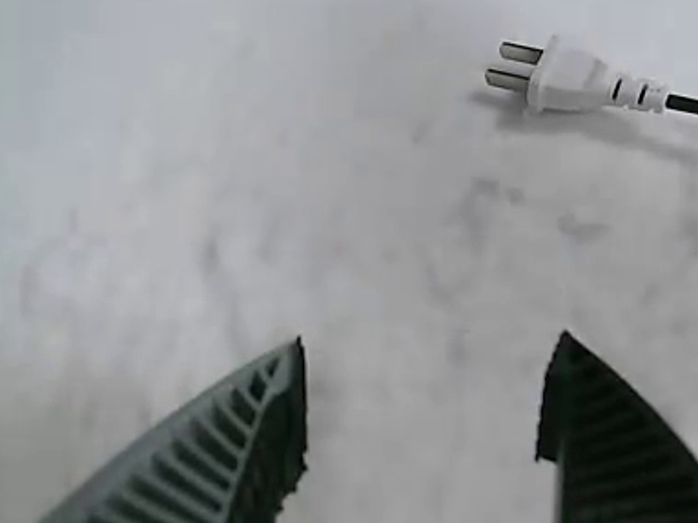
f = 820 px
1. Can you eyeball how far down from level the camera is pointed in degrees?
Around 60 deg.
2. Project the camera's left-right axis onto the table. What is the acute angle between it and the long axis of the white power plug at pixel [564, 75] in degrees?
Around 31 deg.
